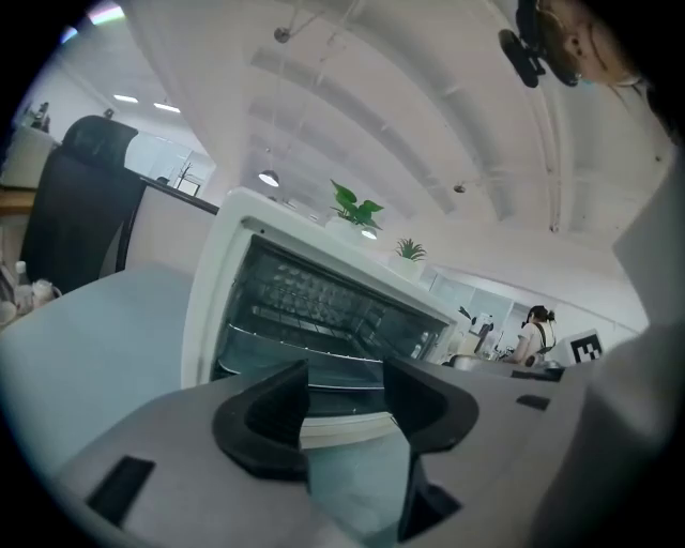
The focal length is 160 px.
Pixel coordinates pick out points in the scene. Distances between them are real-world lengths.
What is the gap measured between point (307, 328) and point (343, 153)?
4063mm

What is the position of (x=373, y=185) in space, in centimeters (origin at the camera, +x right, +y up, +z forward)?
(73.2, 242.2, 387.6)

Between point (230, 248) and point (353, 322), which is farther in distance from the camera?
point (353, 322)

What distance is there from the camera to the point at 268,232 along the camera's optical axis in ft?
0.366

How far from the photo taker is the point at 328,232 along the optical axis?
5.02 inches

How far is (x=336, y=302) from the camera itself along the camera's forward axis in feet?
1.404

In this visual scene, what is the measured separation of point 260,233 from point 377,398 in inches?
14.23

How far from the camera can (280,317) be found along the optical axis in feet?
1.176

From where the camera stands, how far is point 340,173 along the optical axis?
377.3 cm

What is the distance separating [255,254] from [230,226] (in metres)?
0.042

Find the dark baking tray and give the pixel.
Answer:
[269,361]

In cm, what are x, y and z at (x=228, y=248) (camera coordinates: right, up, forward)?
(-8.3, 2.1, 10.0)

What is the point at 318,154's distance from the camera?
10.819 feet

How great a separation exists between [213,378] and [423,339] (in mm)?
325

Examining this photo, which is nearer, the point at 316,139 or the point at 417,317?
the point at 417,317

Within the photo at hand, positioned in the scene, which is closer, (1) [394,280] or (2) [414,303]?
(1) [394,280]

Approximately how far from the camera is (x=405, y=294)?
174mm

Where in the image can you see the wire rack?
[322,335]

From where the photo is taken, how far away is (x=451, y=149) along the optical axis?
2012 millimetres
